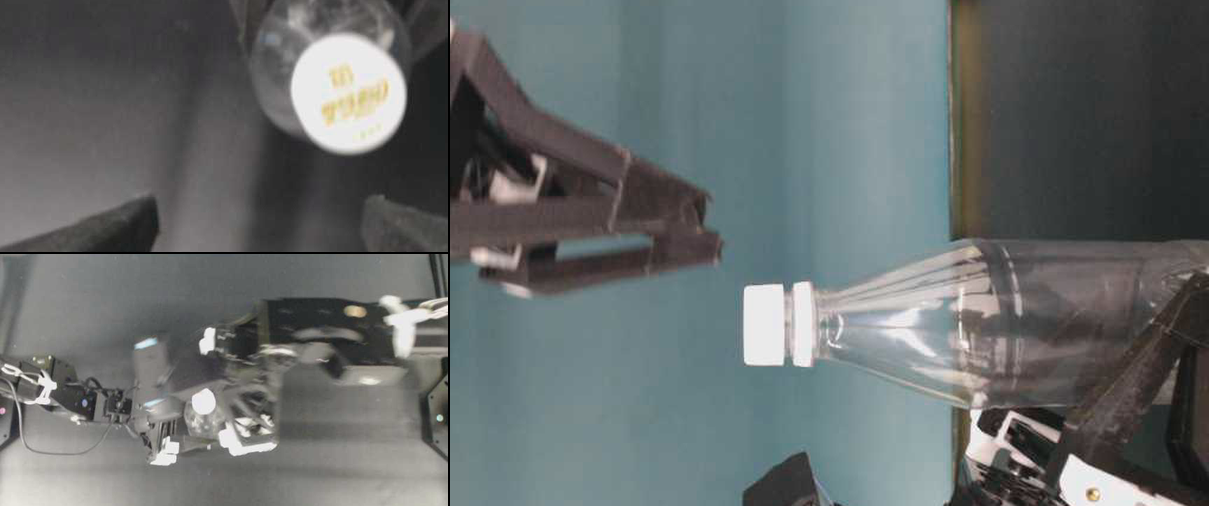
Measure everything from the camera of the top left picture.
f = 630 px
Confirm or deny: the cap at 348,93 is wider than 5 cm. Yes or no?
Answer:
no
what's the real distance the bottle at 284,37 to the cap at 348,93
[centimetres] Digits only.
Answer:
7.1
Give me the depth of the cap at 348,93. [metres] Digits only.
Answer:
0.180
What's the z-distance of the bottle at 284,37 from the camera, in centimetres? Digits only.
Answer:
24.1
